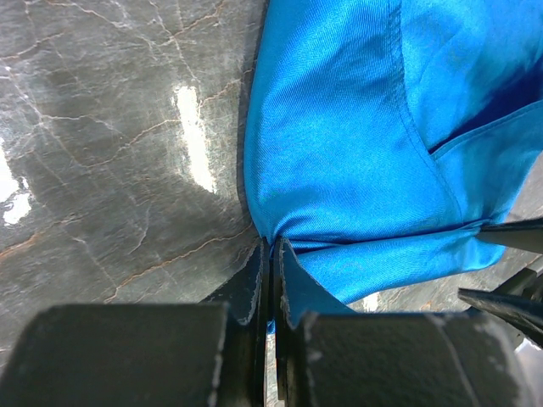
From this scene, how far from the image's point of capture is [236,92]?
12.4 centimetres

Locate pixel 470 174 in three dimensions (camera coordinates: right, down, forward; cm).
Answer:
(12.7, -2.0, 21.5)

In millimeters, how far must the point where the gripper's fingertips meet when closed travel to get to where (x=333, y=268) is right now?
35

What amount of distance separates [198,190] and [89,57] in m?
0.055

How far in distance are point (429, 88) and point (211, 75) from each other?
119mm

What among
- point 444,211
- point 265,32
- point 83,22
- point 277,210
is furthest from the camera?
point 444,211

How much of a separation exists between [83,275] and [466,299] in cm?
23.0

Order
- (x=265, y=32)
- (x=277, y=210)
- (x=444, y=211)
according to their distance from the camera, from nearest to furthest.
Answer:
1. (x=265, y=32)
2. (x=277, y=210)
3. (x=444, y=211)

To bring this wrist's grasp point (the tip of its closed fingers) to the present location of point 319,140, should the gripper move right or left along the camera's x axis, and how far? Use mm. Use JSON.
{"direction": "right", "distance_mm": 21}

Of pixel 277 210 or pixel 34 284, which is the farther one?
pixel 277 210

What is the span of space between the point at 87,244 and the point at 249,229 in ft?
0.207

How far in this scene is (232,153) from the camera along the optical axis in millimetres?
131

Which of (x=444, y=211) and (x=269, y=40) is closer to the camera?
(x=269, y=40)

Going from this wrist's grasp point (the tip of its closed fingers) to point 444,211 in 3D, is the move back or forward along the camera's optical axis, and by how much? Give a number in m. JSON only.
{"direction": "forward", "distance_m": 0.056}

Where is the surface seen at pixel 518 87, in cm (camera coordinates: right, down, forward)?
(15.8, -7.6, 21.4)

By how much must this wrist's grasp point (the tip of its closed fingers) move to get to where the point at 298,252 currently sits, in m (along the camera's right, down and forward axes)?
(0.012, 0.004, 0.008)

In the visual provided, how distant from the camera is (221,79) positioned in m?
0.119

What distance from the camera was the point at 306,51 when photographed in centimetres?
12.8

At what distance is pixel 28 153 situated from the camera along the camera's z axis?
0.317 feet

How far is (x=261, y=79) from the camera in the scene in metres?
0.124

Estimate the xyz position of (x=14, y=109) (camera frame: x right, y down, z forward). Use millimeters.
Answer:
(-73, -27, 92)

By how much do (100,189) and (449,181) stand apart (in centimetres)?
19.1

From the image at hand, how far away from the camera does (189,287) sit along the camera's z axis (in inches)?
5.53

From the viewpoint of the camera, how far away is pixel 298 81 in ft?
0.430

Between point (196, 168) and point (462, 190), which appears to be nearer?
point (196, 168)

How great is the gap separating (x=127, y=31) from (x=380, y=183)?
13.1 centimetres

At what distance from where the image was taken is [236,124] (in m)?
0.128
